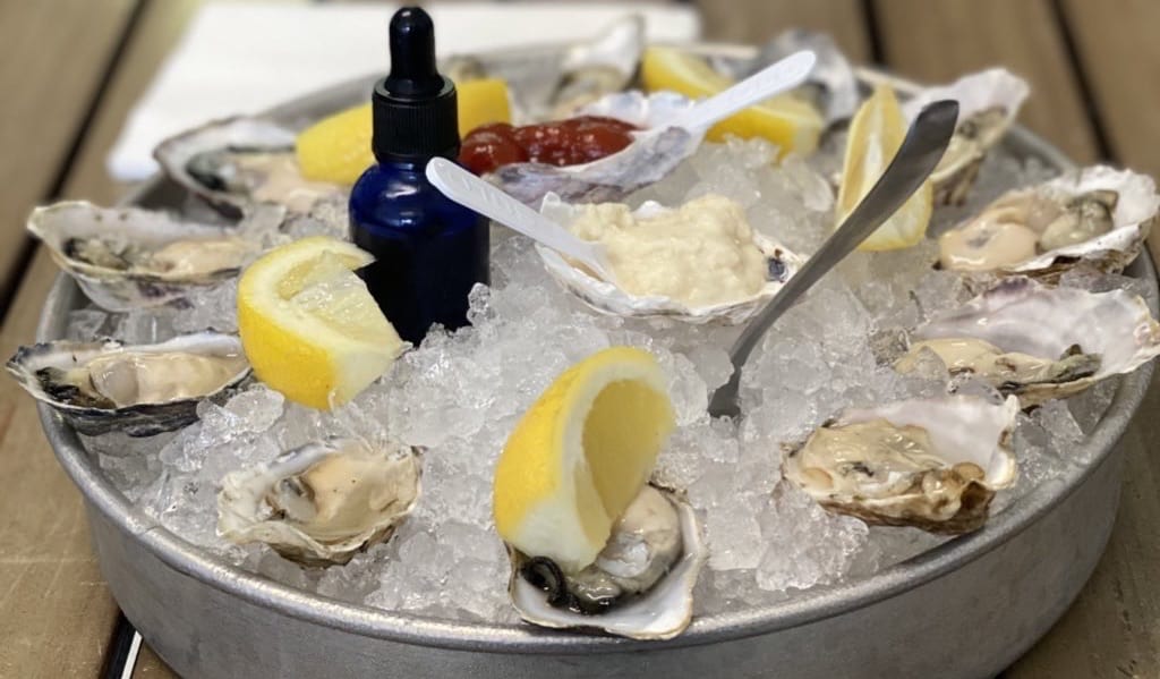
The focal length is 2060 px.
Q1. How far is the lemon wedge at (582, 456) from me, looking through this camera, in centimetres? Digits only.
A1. 53.4

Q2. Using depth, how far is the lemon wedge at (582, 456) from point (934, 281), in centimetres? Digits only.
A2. 17.3

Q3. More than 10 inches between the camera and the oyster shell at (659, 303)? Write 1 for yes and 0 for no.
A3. 1

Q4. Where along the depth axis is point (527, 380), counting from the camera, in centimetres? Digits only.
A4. 58.9

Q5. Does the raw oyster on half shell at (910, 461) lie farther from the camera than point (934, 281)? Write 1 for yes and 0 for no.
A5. 0

